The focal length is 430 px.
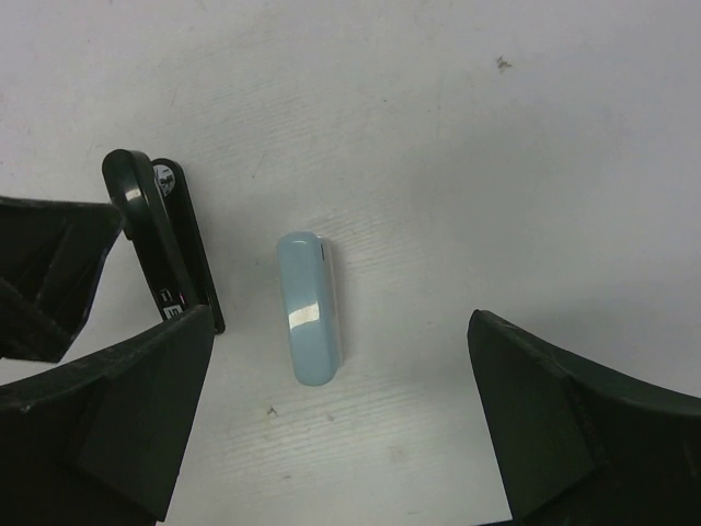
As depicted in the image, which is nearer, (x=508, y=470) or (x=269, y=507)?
(x=508, y=470)

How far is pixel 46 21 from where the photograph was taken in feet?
1.273

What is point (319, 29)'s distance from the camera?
342 millimetres

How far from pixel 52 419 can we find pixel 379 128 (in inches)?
11.76

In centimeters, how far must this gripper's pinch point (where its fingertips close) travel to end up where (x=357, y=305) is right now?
17.5

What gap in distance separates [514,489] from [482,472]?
8.64 inches

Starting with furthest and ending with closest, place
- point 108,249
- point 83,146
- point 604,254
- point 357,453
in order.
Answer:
point 83,146 → point 357,453 → point 604,254 → point 108,249

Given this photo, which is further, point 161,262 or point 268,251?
point 268,251

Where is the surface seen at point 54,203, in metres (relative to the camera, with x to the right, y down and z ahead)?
(-0.126, -0.025, 0.182)

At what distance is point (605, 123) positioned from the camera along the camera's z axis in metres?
0.301

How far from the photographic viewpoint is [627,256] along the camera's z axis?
294mm

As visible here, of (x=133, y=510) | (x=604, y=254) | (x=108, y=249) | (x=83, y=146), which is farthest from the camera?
(x=83, y=146)

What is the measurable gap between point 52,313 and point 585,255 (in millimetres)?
313

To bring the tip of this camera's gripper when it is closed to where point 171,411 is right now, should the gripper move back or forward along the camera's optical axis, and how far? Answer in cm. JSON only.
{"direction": "back", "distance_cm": 3.6}

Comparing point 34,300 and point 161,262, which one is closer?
point 34,300

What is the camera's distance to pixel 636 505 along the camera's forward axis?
6.7cm

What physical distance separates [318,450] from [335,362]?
81mm

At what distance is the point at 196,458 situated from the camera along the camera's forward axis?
1.113ft

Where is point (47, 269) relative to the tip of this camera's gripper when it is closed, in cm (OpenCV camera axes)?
(-12.0, -1.6, 2.6)

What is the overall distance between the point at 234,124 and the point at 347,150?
0.319 feet

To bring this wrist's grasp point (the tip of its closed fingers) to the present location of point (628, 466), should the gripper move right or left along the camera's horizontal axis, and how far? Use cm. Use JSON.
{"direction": "right", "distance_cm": 4.6}

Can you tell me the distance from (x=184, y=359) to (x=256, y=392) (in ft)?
0.740

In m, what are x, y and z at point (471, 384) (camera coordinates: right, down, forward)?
(0.088, 0.087, 0.306)

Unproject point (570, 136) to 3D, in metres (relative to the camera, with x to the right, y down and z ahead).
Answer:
(0.158, -0.089, 0.305)

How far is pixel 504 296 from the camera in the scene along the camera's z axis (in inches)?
12.05

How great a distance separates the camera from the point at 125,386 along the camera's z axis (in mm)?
89

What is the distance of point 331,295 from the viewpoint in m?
0.296
